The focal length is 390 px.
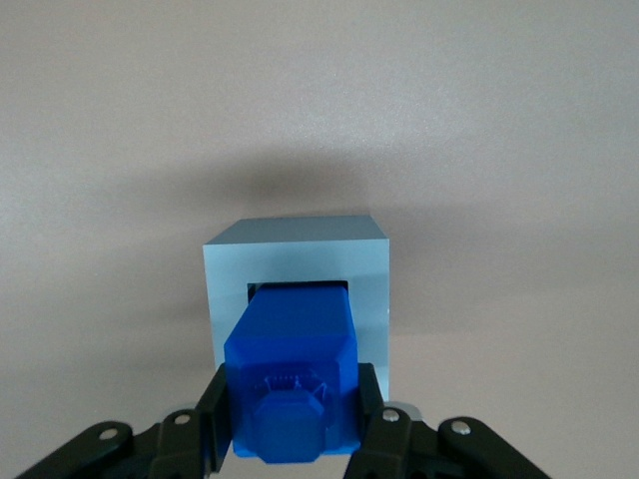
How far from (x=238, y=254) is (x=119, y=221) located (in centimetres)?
12.8

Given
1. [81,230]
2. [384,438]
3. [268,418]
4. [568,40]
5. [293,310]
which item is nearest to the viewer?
[384,438]

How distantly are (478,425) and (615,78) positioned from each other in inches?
10.21

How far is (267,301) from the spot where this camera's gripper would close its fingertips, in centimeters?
3.8

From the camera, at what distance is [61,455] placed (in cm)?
9.3

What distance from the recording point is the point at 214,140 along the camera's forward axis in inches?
10.04

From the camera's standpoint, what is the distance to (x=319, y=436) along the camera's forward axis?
0.121m

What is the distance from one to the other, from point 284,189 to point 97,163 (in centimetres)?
12.8

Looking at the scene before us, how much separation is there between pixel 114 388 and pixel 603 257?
373 mm

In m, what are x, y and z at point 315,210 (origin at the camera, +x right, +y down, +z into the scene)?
(-0.006, -0.021, 0.264)

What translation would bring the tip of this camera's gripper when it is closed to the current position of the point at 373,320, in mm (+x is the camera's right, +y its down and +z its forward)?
(35, -12, 41)

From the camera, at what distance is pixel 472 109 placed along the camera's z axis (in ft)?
0.820

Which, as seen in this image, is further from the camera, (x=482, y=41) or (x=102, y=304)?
(x=102, y=304)

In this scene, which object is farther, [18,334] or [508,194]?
[18,334]

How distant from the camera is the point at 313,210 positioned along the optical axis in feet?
0.866

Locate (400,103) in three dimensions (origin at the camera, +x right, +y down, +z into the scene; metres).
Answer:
(0.050, -0.089, 0.250)

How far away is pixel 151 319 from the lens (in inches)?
11.06

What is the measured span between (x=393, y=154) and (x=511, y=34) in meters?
0.104

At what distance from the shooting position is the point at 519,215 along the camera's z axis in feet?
0.866

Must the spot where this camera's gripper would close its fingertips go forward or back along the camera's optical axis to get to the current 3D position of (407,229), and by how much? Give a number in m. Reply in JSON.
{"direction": "forward", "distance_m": 0.111}

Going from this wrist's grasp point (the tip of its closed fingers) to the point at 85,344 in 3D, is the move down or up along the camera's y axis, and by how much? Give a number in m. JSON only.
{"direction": "down", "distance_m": 0.025}

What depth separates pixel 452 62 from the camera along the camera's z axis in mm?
245

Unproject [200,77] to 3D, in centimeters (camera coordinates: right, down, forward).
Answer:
(-8.0, -10.5, 24.7)

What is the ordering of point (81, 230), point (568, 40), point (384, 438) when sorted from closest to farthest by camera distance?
point (384, 438)
point (568, 40)
point (81, 230)

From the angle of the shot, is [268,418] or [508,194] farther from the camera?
[508,194]

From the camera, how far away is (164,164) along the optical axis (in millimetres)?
258

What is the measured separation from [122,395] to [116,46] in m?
0.250
